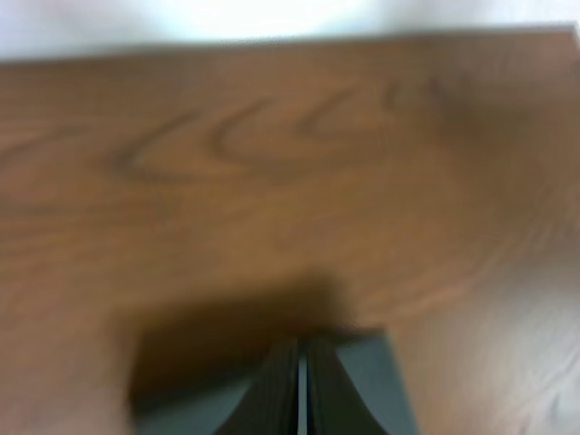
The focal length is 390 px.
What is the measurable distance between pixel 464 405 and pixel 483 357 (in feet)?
0.21

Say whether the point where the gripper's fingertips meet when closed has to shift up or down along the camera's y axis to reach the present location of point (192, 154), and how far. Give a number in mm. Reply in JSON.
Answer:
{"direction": "up", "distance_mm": 95}

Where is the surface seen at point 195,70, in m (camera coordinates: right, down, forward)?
(-0.097, -0.150, 0.403)

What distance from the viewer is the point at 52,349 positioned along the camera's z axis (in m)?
0.30

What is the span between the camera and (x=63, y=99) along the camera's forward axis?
34.6cm

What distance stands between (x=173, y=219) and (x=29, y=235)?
0.11 metres

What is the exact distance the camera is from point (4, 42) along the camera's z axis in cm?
33.7

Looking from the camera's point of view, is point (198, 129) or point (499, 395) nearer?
point (198, 129)

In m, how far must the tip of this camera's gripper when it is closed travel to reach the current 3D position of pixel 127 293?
0.28

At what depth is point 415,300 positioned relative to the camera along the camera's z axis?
1.485 ft

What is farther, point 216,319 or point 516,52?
point 516,52

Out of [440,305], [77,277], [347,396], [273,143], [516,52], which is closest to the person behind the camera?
[347,396]

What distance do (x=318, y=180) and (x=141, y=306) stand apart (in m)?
0.22

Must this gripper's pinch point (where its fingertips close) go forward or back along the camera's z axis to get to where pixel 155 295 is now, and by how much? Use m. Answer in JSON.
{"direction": "forward", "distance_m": 0.245}

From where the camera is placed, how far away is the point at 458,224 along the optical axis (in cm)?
50.8

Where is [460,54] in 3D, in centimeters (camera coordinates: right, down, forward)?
(26.2, -24.9, 59.1)

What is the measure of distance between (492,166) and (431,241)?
0.580ft

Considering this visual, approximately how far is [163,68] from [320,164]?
189mm

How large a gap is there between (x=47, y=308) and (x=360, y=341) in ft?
0.81

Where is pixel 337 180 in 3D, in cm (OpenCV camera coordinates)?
(5.4, -4.2, 44.4)

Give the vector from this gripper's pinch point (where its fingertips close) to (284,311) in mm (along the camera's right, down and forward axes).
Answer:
(-7, 58, 289)

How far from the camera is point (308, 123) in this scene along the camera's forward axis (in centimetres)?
44.6

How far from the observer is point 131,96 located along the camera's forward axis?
1.215ft

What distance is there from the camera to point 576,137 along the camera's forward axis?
676 millimetres

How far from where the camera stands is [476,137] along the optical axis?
0.56m

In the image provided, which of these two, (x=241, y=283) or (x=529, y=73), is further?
(x=529, y=73)

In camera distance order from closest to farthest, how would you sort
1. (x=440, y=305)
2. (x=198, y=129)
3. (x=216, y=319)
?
(x=216, y=319)
(x=198, y=129)
(x=440, y=305)
